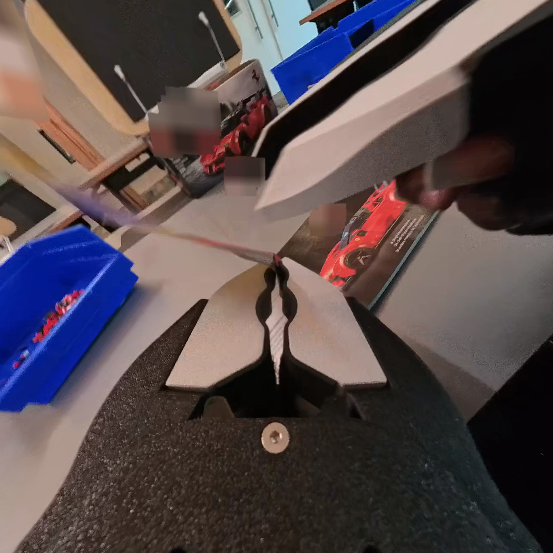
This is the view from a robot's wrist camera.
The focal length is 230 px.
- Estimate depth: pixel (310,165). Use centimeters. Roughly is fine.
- 6 cm.
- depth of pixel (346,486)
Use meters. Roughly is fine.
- 0.04 m.
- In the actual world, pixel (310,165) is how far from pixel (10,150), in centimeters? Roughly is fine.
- 577 cm.
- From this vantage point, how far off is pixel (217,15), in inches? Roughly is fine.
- 19 in.
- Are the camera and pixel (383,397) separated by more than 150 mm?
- Nope.
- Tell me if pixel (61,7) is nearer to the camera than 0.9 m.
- Yep.
